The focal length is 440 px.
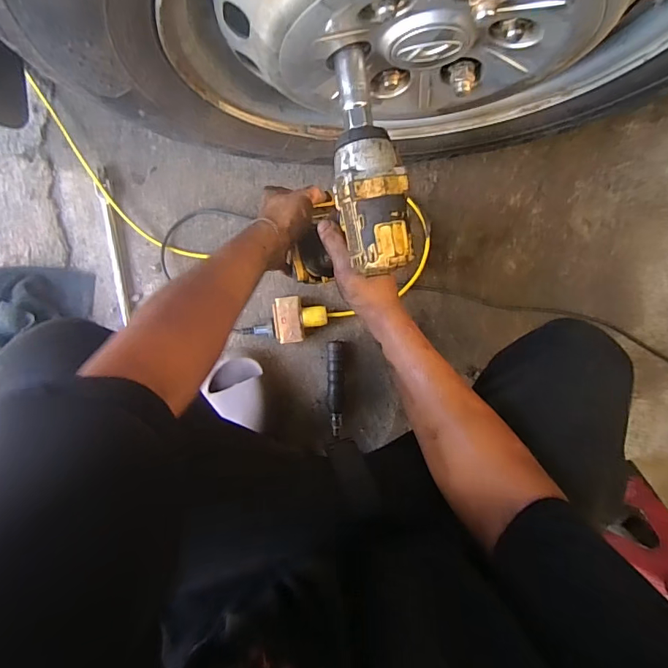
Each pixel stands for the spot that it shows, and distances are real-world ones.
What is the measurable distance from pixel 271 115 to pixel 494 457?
44.4 cm

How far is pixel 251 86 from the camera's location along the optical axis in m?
0.47

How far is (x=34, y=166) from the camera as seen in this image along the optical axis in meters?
0.72

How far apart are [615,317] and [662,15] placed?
1.773 ft

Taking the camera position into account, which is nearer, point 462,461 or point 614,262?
point 462,461

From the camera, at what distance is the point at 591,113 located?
1.701 ft

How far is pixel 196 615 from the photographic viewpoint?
32.8cm

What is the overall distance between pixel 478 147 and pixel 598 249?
34.9cm

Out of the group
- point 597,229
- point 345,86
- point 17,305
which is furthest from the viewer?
point 597,229

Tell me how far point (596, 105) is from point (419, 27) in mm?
274

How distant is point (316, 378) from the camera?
2.578 feet

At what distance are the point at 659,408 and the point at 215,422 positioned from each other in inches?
32.99

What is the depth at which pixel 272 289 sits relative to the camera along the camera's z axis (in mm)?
764

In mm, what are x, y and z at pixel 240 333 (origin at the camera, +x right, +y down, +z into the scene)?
(-162, -1, 764)

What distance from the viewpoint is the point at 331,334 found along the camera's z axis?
0.78 meters

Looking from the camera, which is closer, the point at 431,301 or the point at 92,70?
the point at 92,70

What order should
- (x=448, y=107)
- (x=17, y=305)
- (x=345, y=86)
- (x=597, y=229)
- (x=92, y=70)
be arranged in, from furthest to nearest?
(x=597, y=229) → (x=17, y=305) → (x=448, y=107) → (x=345, y=86) → (x=92, y=70)

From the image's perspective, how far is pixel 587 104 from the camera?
50.6 centimetres

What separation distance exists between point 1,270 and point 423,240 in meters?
0.69

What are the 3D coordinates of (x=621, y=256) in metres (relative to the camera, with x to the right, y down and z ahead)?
(0.523, -0.140, 0.804)

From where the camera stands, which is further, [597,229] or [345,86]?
[597,229]

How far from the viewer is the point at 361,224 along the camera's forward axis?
38.4 centimetres

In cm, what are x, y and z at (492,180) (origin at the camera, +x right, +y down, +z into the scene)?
(28.0, -26.9, 77.8)
